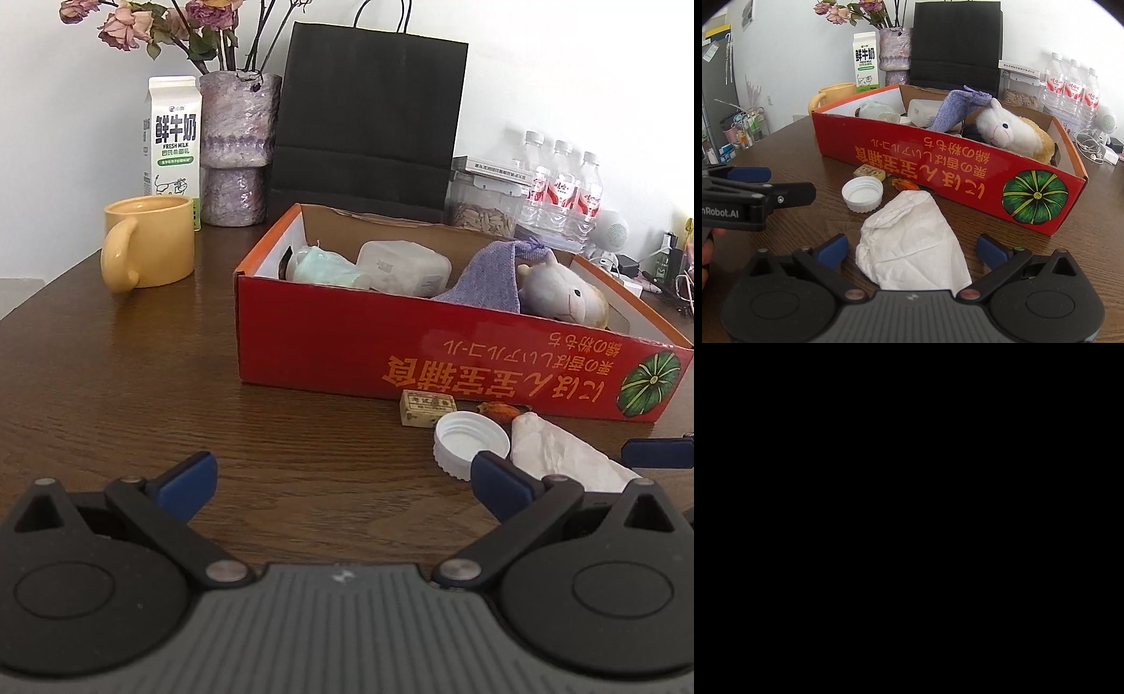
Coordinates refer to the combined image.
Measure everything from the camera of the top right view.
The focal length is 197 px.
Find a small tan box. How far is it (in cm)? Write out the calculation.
Position in the image: (869, 171)
Endpoints: (855, 169), (886, 175)
Apparent size = sqrt((886 - 855)**2 + (175 - 169)**2) = 32 px
Real size ~ 3.7 cm
Depth = focal length * real size / apparent size = 197 * 3.7 / 32 = 22.8 cm
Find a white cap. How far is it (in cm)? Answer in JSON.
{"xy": [862, 193], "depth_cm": 18.9}
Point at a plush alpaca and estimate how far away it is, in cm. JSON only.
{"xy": [1013, 131], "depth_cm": 19.4}
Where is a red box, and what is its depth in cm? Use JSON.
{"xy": [947, 169], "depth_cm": 17.6}
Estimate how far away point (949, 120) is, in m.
0.228
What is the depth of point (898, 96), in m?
0.390
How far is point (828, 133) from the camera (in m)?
0.237
